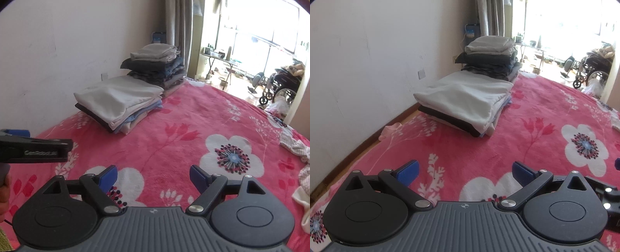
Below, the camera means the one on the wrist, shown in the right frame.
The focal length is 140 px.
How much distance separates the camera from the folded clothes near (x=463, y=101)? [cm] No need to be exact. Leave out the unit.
39
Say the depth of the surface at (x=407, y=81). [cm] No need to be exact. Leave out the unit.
114
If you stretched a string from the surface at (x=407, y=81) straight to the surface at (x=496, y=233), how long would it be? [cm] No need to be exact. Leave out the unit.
129
